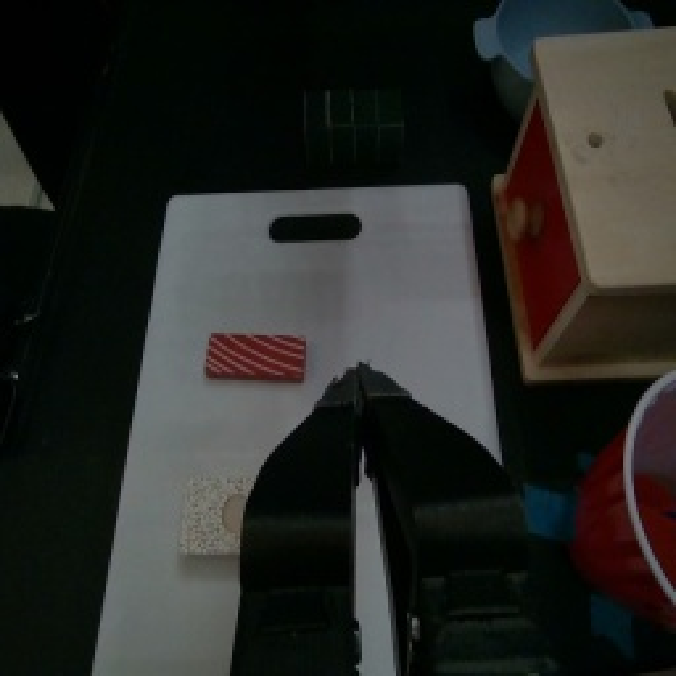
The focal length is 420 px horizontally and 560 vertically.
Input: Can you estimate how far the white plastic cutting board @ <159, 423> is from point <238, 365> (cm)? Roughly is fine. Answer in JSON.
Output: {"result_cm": 7}
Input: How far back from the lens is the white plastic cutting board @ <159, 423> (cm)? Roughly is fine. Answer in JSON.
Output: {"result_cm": 30}
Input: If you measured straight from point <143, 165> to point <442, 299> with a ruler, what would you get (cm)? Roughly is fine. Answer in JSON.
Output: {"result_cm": 30}
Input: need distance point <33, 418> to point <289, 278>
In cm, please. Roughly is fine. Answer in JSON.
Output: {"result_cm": 21}
